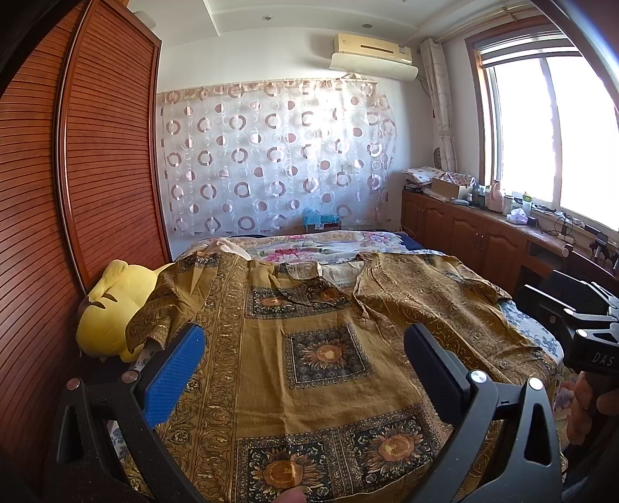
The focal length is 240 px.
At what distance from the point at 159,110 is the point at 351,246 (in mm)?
2077

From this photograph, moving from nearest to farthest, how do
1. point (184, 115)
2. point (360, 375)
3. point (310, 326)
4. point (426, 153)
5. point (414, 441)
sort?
point (414, 441)
point (360, 375)
point (310, 326)
point (184, 115)
point (426, 153)

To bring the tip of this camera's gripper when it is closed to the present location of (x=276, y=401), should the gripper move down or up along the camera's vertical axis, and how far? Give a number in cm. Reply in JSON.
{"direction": "down", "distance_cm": 11.1}

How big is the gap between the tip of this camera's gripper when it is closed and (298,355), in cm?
17.2

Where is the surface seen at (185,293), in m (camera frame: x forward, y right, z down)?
(0.342, -0.186, 0.051)

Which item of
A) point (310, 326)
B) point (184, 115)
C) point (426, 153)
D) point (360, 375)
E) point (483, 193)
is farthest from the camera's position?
point (426, 153)

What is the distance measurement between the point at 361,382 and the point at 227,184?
6.641ft

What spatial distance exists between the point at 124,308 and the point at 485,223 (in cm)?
186.1

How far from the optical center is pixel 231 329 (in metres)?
0.315

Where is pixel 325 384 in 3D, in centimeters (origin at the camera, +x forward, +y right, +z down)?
(23.8, 2.4, 13.6)

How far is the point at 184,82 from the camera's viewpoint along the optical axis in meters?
1.530

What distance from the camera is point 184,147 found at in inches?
69.04

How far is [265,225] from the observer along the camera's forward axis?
2.129 m

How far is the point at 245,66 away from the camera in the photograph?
1.568 metres

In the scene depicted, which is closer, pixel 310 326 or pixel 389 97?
pixel 310 326

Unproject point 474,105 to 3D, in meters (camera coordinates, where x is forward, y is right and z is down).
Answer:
(1.306, 1.452, -1.325)

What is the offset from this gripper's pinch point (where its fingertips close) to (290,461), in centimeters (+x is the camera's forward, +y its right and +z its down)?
(2.2, -1.1, 13.8)

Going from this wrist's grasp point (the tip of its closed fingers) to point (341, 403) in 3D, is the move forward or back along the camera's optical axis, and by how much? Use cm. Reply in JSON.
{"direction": "forward", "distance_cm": 8.2}

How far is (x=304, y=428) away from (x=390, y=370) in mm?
124

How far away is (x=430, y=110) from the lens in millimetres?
1869

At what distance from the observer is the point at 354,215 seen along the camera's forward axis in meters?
2.203

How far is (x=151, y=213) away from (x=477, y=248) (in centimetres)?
197.4

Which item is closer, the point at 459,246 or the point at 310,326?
the point at 310,326

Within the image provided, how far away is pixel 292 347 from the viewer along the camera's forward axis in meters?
0.294

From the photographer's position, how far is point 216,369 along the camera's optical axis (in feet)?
0.830

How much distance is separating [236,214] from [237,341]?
1.902 metres
